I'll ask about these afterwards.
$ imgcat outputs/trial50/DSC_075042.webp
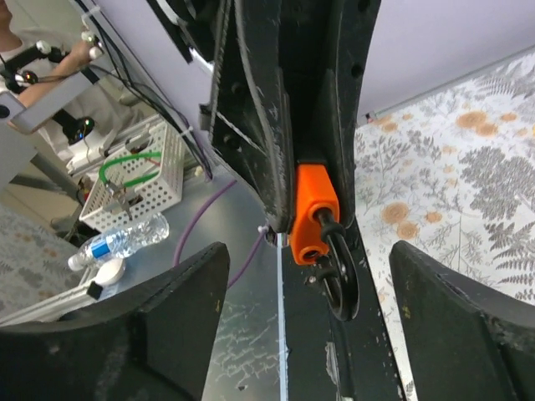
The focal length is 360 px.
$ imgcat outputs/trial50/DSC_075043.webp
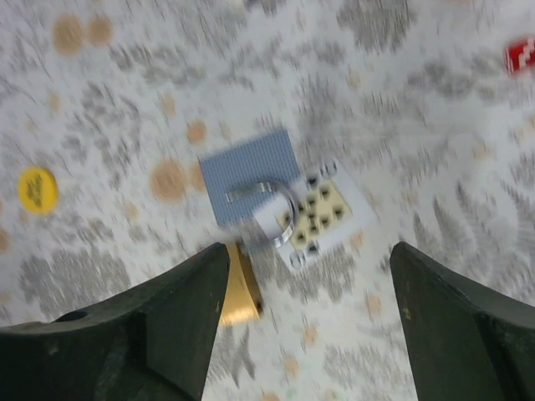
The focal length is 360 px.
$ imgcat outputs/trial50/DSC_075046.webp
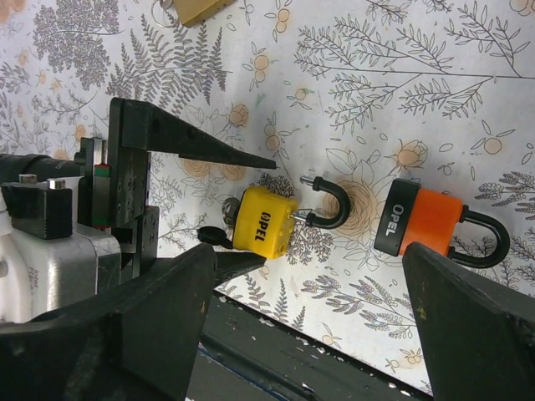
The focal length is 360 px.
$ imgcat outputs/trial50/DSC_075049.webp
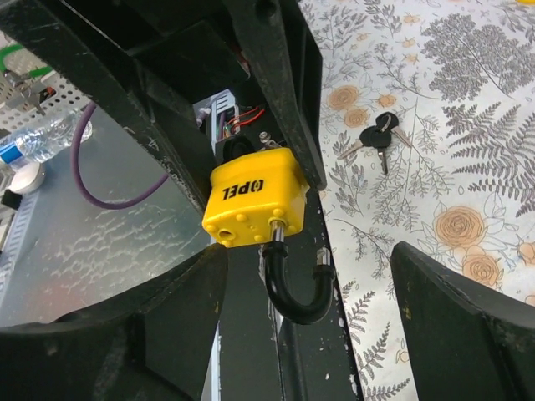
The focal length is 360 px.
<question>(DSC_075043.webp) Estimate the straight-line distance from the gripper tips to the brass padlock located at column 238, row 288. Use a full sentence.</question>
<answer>The distance separating the brass padlock located at column 238, row 288 from the fingertips is 17.3 cm.</answer>
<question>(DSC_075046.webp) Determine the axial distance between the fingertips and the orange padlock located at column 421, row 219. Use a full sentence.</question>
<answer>The approach-axis offset between the TCP and the orange padlock located at column 421, row 219 is 4.6 cm.</answer>
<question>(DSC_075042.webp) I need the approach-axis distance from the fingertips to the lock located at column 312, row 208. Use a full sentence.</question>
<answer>The gripper's remaining advance to be level with the lock located at column 312, row 208 is 1.3 cm.</answer>
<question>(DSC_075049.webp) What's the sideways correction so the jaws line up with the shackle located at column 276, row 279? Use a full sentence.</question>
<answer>Laterally, the shackle located at column 276, row 279 lies away from the gripper tips by 1.3 cm left.</answer>
